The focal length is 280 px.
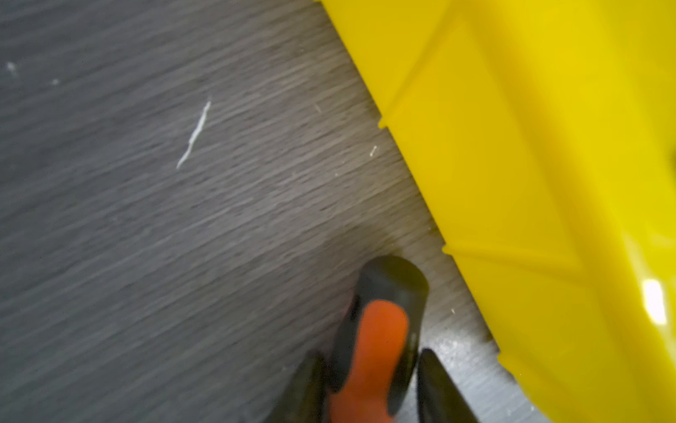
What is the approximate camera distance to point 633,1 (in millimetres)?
102

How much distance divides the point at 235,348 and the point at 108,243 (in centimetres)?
5.1

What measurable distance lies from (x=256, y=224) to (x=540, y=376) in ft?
0.327

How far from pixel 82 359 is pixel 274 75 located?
0.340 feet

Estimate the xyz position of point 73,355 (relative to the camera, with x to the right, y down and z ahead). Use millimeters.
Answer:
(-81, 41, 94)

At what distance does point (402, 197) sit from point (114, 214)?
94 millimetres

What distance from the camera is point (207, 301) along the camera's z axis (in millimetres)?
97

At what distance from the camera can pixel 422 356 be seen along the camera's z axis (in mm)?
86

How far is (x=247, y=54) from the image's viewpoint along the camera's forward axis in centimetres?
9.9

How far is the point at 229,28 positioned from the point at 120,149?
0.051m

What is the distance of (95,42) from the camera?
97mm

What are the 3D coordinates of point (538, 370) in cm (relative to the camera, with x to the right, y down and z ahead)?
(6.0, 4.4, 7.8)

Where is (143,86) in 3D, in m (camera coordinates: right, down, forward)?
(-0.062, -0.038, 0.097)

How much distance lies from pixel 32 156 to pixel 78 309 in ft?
0.150

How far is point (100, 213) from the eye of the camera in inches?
3.76

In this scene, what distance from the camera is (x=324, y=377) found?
9.6 centimetres

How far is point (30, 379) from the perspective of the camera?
3.68 inches

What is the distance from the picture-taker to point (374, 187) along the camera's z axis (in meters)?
0.100
